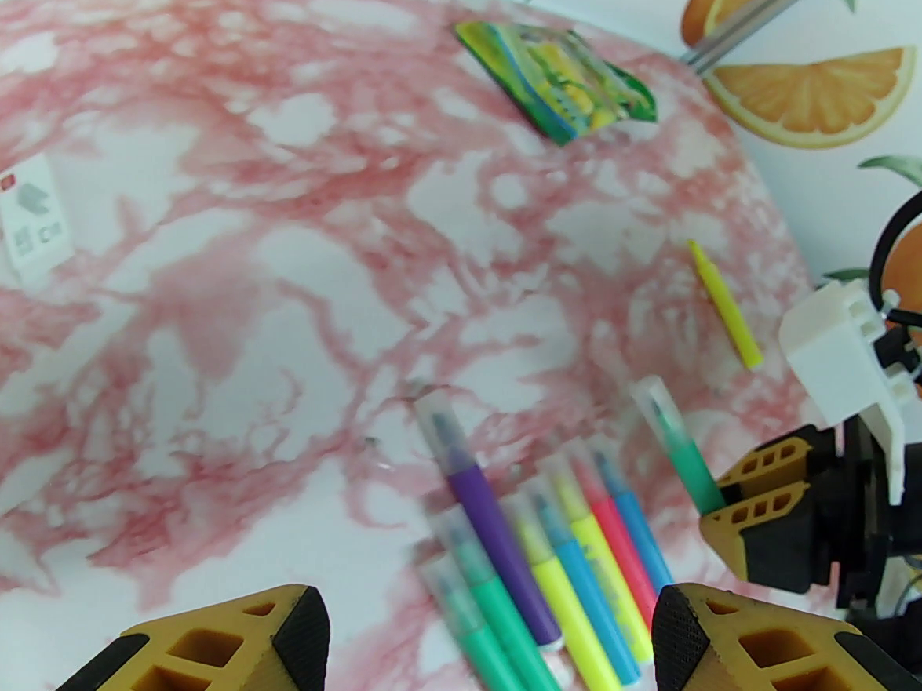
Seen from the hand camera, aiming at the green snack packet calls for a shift up.
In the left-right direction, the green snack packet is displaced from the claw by eight centimetres right.
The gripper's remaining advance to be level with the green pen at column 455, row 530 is ten centimetres.
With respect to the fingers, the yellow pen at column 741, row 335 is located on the right.
